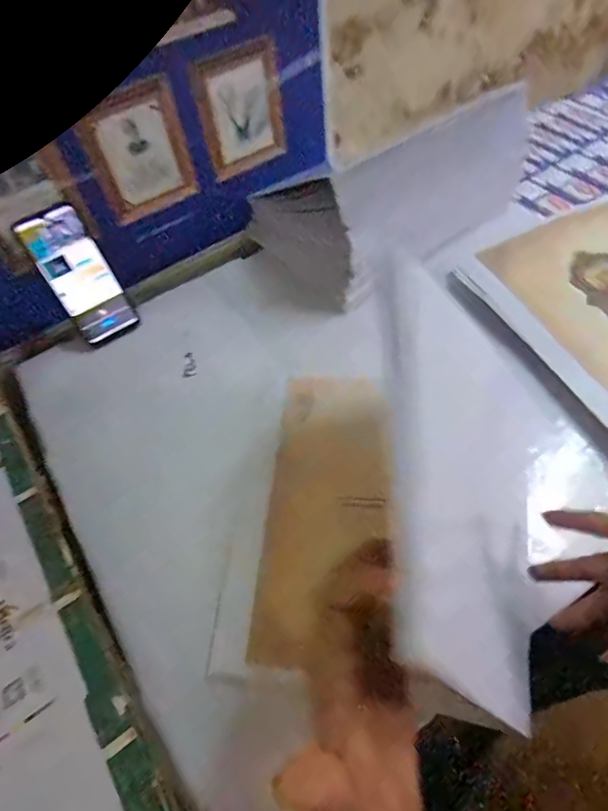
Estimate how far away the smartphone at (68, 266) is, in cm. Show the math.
Edge pixels: (38, 214), (115, 335)
Actual size across the line of sight ≈ 18.2 cm
Size in pixels = sqrt((115 - 38)^2 + (335 - 214)^2) = 143 px
Focal length ≈ 470 px
Depth = focal length * actual size / size in pixels = 470 * 18.2 / 143 = 59.8 cm
